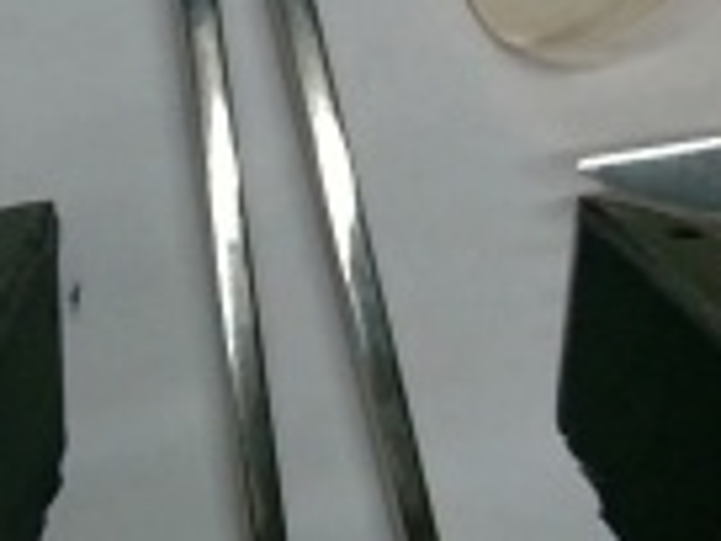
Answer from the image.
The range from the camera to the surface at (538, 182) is 16.9 centimetres.
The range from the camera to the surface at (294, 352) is 15.3 centimetres.
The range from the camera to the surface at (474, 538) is 15.2 centimetres.
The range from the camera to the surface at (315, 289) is 15.6 centimetres.
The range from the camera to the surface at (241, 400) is 14.8 centimetres.
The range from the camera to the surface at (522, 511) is 15.4 centimetres.
